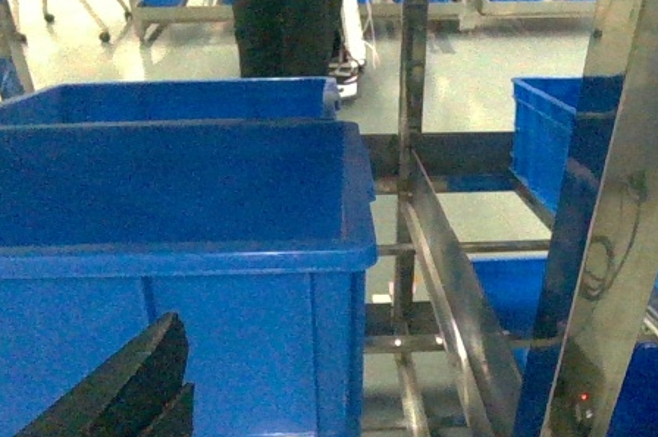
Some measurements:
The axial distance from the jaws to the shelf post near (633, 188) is 0.132m.
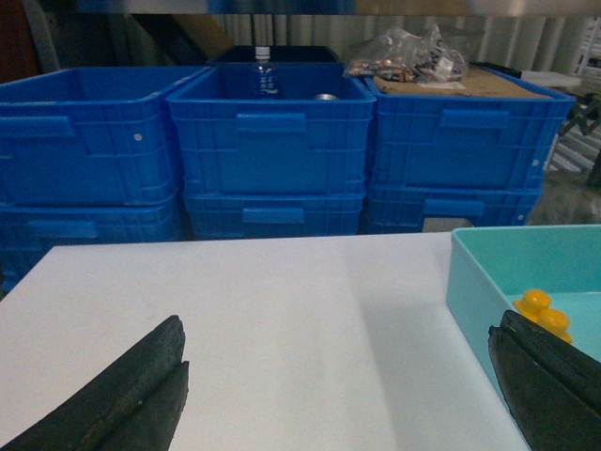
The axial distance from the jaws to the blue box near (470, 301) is 0.237m.
